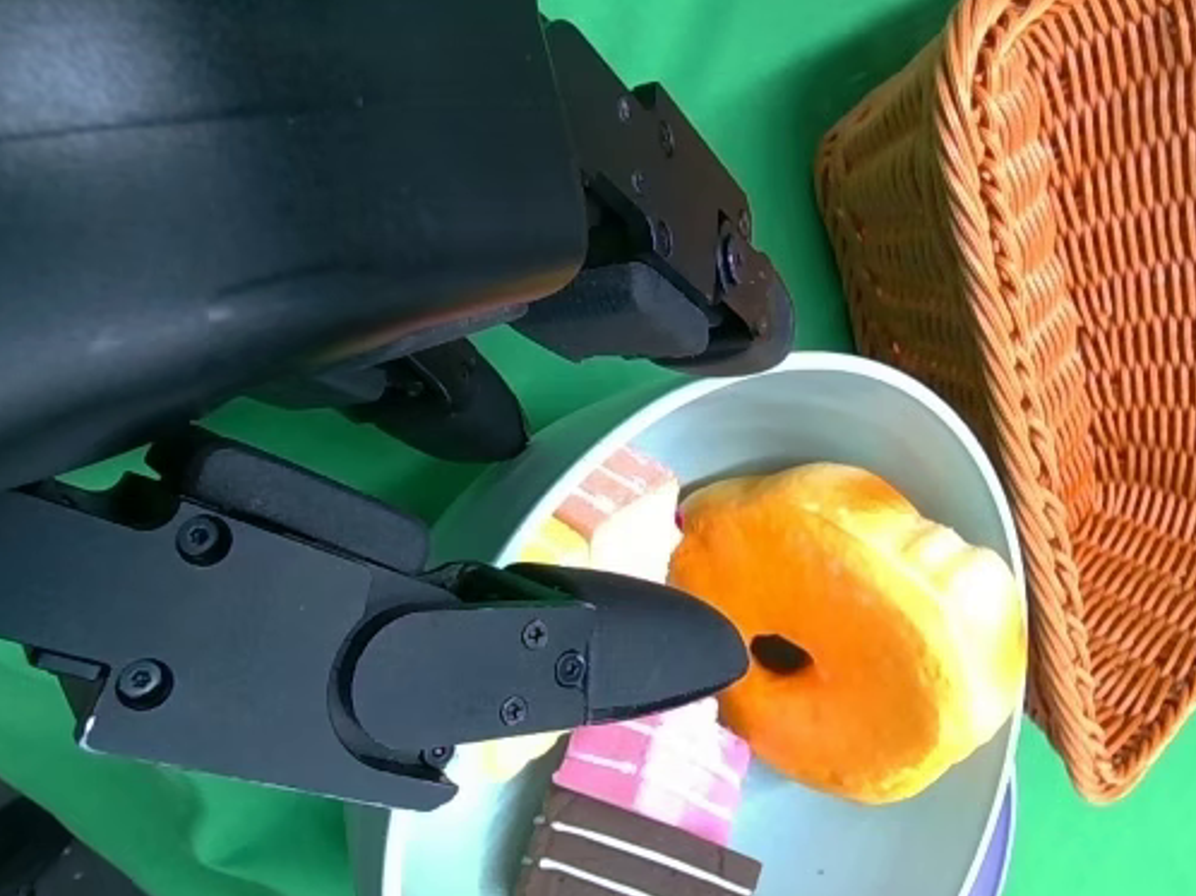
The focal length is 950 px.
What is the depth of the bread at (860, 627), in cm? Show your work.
Real span ~ 9.1 cm
Endpoints: (801, 467), (921, 789)
Span in the image = sqrt((921 - 801)**2 + (789 - 467)**2) = 344 px
Depth = focal length * real span / span in the image = 950 * 9.1 / 344 = 25.1 cm
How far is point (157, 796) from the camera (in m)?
0.244
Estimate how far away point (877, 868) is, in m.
0.296
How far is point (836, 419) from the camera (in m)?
0.243
